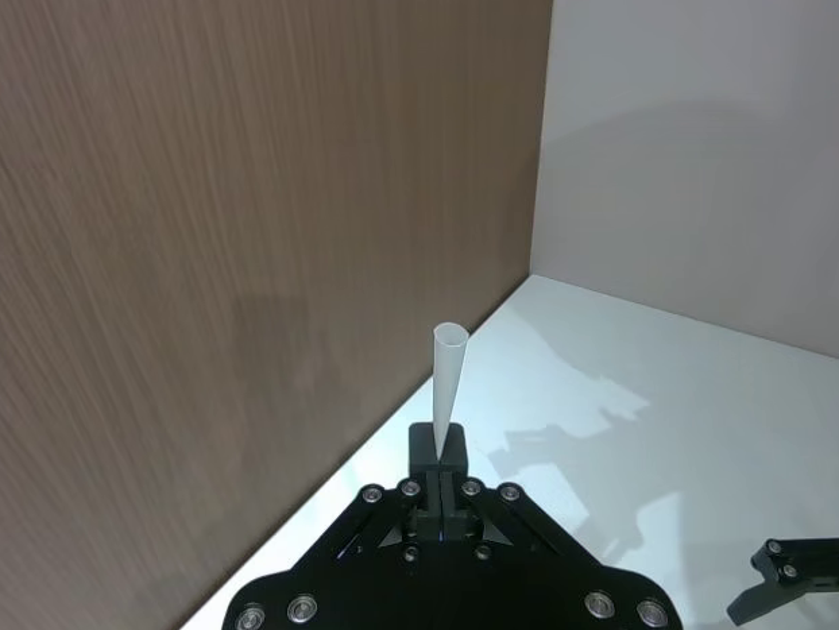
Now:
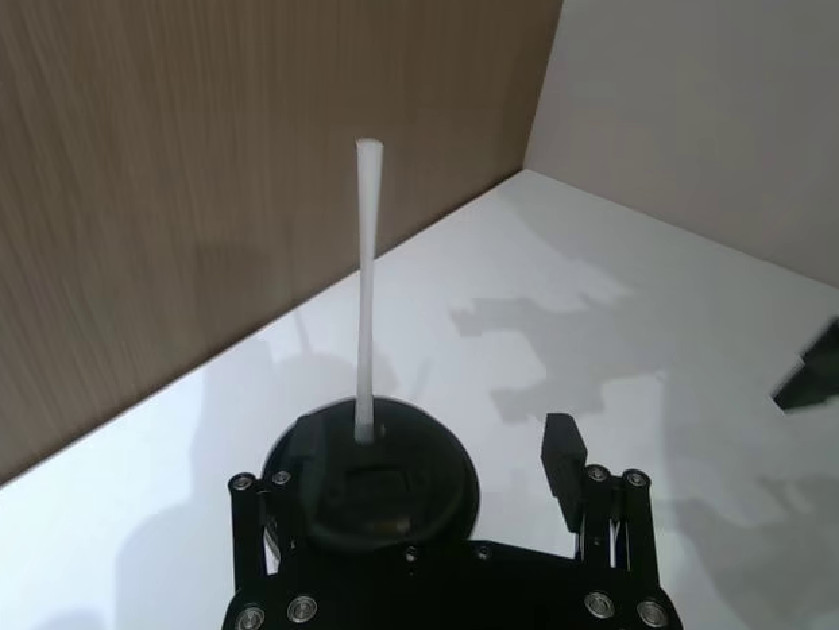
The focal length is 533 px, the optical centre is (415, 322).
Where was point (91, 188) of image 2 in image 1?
[184, 438]
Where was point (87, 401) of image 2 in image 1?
[188, 591]
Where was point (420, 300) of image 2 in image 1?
hidden
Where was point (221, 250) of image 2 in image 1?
[282, 442]
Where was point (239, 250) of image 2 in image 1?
[296, 437]
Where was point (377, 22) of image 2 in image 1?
[387, 232]
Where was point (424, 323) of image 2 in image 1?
hidden
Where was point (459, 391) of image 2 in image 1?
hidden
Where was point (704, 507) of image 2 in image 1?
[734, 627]
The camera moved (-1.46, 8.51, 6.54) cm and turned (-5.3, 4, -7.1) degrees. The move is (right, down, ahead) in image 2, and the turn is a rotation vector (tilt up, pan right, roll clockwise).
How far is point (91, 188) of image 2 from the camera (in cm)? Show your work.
In image 1: (184, 438)
Lens distortion: small
Without the rotation = (184, 438) rotated by (5.3, -4, 7.1) degrees = (132, 358)
Disparity in y = 358 - 188 = 170 px
Pixels from centre = 358 - 322 = 36 px
Depth = (focal length * move down - pixels from centre * move ahead) / disparity = (533 * 8.51 - 36 * 6.54) / 170 = (4535.83 - 235.44) / 170 = 4300.39 / 170 = 25.3 cm
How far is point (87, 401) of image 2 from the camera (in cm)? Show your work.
In image 1: (188, 591)
Lens distortion: small
Without the rotation = (188, 591) rotated by (5.3, -4, 7.1) degrees = (124, 508)
Disparity in y = 508 - 401 = 107 px
Pixels from centre = 508 - 322 = 186 px
Depth = (focal length * move down - pixels from centre * move ahead) / disparity = (533 * 8.51 - 186 * 6.54) / 107 = (4535.83 - 1216.44) / 107 = 3319.39 / 107 = 31.0 cm
